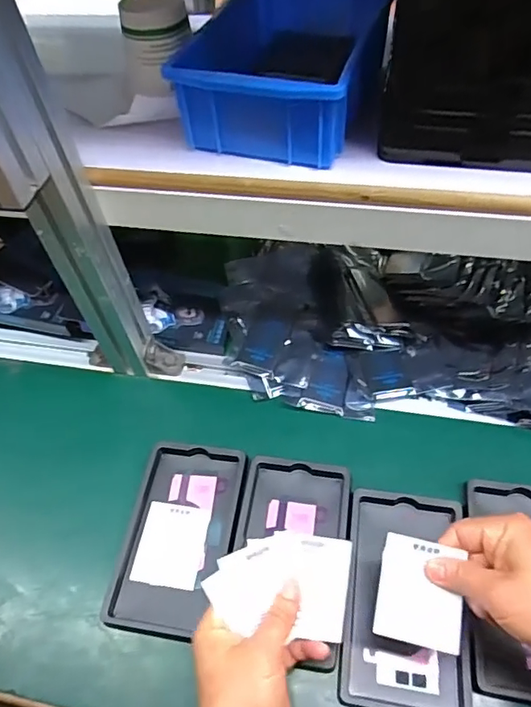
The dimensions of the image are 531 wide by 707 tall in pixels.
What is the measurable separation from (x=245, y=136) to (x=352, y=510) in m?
0.318

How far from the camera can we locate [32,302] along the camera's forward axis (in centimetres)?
58.3

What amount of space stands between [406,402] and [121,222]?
1.064 feet

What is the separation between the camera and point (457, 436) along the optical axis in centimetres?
49.4

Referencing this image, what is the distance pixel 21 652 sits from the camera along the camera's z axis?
1.314 ft

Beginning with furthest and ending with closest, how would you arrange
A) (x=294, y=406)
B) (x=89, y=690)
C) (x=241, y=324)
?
(x=241, y=324) → (x=294, y=406) → (x=89, y=690)

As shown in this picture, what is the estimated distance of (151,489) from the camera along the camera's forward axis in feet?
1.551

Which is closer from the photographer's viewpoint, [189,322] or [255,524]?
[255,524]

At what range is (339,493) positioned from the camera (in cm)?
45.7

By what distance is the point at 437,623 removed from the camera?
351 millimetres

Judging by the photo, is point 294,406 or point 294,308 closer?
point 294,406

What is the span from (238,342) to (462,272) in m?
0.256

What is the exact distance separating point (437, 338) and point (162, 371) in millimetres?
297

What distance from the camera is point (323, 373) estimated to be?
20.83 inches

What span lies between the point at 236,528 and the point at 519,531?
0.732ft

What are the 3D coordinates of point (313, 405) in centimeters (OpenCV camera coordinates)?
(4.8, 5.2, 51.1)

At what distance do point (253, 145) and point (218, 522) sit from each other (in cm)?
31.5

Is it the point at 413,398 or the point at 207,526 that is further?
the point at 413,398

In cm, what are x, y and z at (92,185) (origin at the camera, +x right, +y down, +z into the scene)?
(-13.7, -13.3, 40.4)

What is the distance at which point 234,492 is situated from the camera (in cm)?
46.1

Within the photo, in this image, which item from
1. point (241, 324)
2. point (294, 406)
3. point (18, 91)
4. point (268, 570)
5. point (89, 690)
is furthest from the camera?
point (241, 324)

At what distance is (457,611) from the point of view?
0.351 metres

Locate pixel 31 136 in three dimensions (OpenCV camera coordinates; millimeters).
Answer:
(-152, -141, 333)
